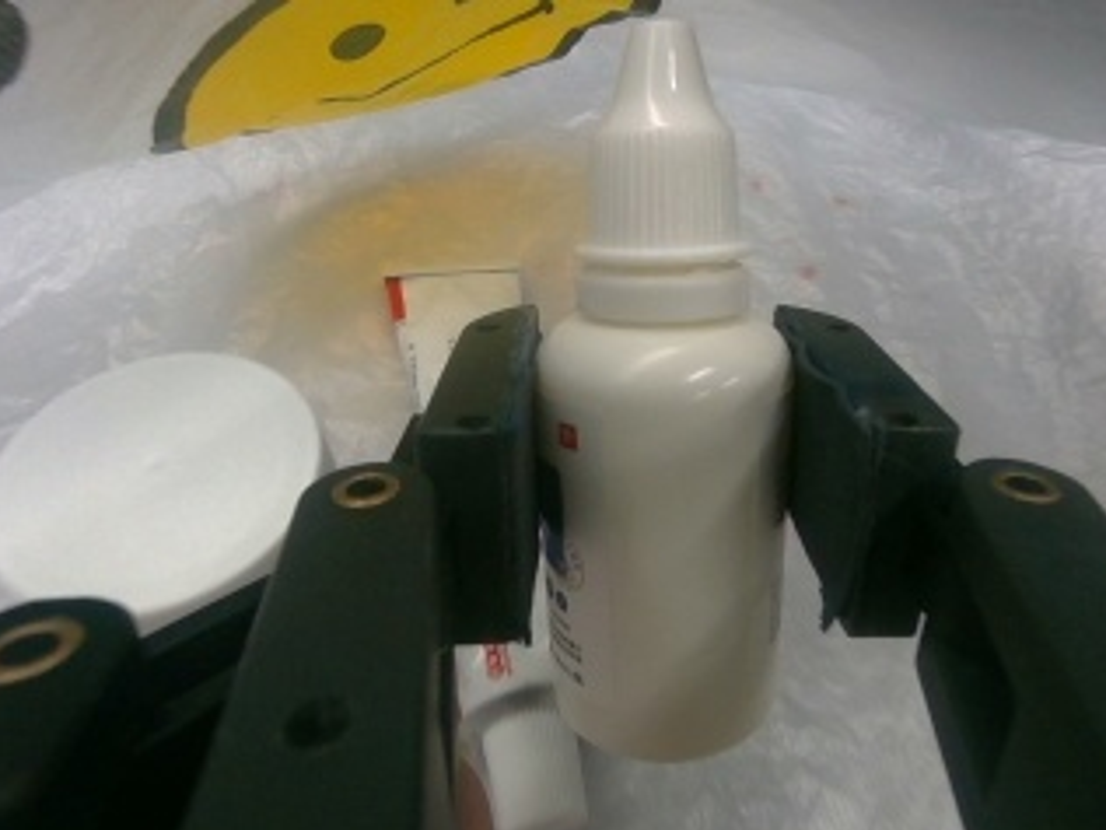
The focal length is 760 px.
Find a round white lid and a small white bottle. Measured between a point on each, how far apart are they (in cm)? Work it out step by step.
Round white lid: pixel (148, 481), depth ≈ 9.6 cm
Small white bottle: pixel (663, 369), depth ≈ 8.9 cm
Offset in the image plane ≈ 6.7 cm
Depth offset = 9.6 − 8.9 = 0.7 cm
Distance = √(offset in the image plane² + depth offset²) = √(6.7² + 0.7²) = 6.7 cm
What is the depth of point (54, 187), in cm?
19.3
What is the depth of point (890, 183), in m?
0.23
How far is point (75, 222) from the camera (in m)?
0.19
